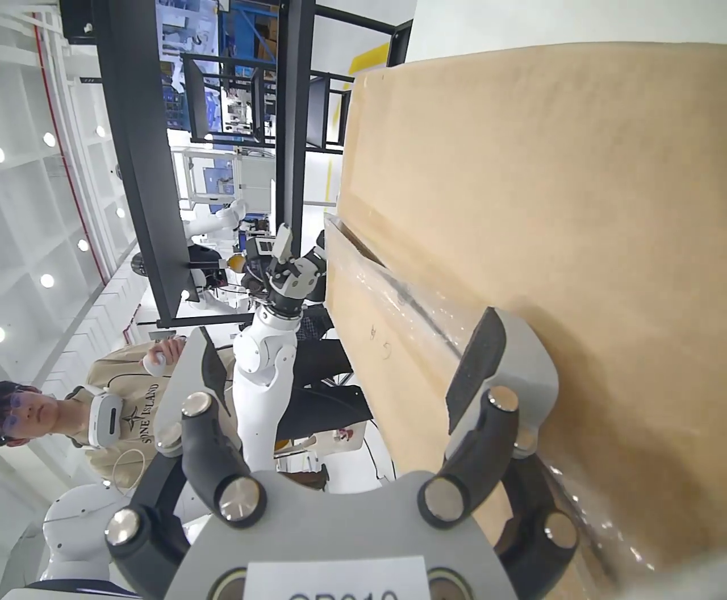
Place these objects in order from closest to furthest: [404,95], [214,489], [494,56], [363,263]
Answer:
[214,489], [494,56], [404,95], [363,263]

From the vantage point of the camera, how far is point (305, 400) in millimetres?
853

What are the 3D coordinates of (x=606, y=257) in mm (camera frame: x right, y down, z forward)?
(68, -11, 71)

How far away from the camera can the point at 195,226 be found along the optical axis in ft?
4.643

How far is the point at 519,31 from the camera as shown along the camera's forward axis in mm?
247

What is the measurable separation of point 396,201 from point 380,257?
4.0 centimetres

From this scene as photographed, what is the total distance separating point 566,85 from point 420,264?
9.3 cm

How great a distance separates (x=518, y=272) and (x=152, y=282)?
2.379ft

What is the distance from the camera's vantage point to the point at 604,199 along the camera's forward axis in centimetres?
7.0

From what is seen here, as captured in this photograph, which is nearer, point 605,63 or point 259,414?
point 605,63

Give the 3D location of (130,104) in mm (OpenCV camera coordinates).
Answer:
(-418, -358, 470)

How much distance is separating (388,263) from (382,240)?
0.018 metres

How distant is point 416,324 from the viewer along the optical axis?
155 millimetres

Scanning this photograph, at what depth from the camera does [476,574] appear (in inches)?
1.80

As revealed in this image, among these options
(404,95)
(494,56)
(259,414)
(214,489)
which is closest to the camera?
(214,489)

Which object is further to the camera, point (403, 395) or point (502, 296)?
point (403, 395)

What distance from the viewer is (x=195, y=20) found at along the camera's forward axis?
213.7 centimetres

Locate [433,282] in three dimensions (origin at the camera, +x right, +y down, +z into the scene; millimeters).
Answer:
(39, -8, 142)

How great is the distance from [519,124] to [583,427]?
0.102m

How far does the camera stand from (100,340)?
356.3 cm

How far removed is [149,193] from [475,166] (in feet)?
2.269

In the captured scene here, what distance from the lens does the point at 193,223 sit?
1418 mm

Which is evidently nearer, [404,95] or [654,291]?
[654,291]
